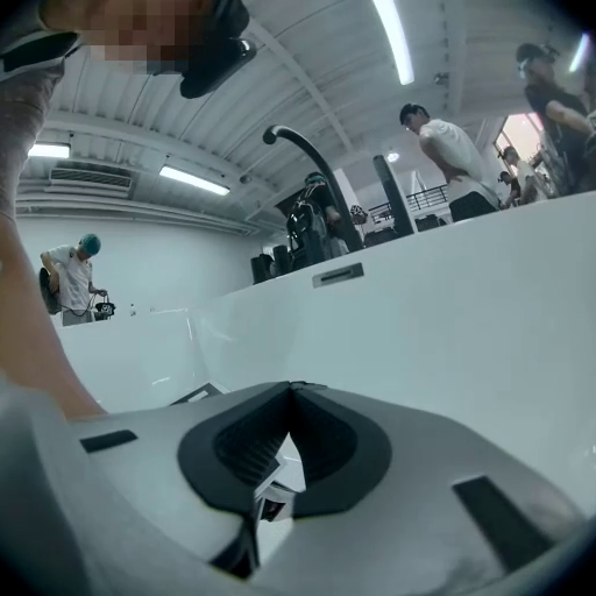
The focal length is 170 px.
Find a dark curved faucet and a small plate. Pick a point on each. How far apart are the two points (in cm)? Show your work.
Dark curved faucet: at (307, 148), depth ≈ 33.1 cm
Small plate: at (336, 275), depth ≈ 33.9 cm
Offset across the image ≈ 30.2 cm
Depth offset = 33.9 − 33.1 = 0.8 cm
Distance = √(offset across the image² + depth offset²) = √(30.2² + 0.8²) = 30.2 cm
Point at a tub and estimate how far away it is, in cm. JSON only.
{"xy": [451, 303], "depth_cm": 21.9}
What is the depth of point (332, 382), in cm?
34.9
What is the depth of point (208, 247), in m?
3.605
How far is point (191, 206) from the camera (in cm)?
315.1
